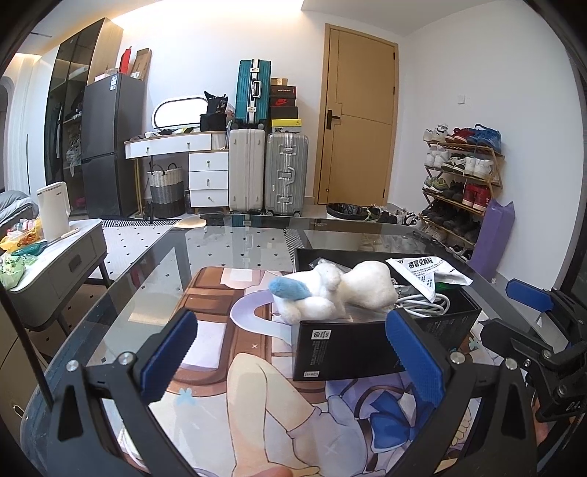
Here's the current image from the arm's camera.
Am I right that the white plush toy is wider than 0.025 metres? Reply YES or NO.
YES
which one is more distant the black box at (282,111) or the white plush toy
black box
